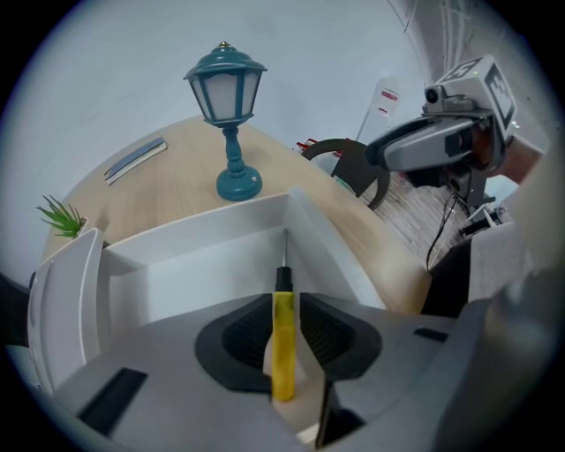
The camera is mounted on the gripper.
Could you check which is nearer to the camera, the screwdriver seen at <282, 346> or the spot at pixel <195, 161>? The screwdriver seen at <282, 346>.
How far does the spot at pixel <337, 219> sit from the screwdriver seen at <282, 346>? 17.7 centimeters.
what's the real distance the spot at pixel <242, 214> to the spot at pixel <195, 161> 24.3 centimeters.
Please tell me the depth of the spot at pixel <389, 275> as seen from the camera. 15.0 centimeters.
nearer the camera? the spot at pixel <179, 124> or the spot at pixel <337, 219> The spot at pixel <337, 219>.
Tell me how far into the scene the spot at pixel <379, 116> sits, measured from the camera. 112.9 centimeters.
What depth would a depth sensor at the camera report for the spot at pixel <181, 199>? 18.7 centimeters.
